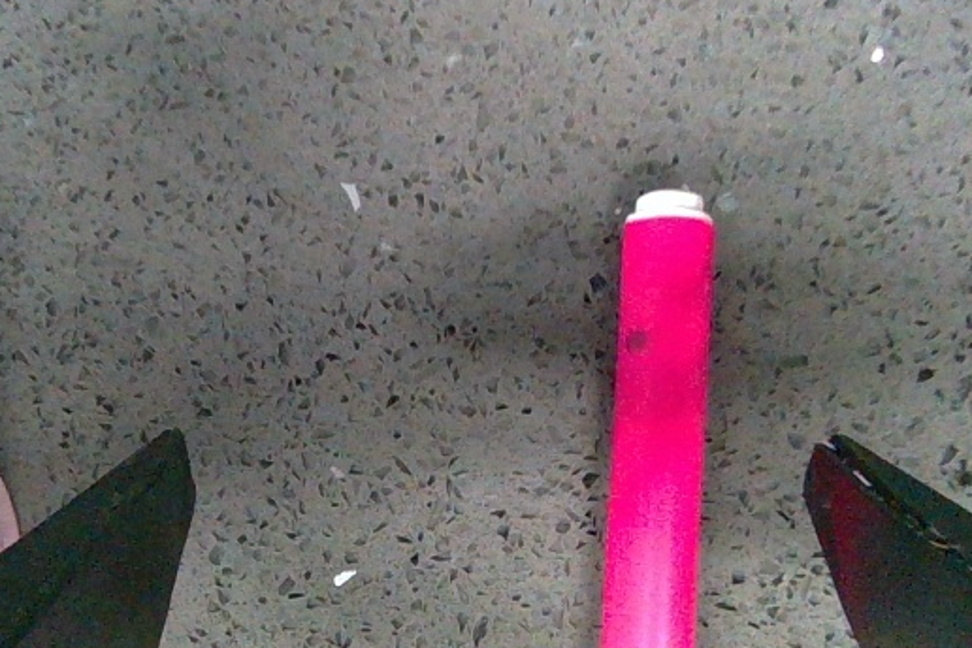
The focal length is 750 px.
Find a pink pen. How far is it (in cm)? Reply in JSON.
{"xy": [652, 543], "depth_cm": 11.6}
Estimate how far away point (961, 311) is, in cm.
12.7
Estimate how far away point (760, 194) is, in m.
0.133
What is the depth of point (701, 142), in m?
0.136
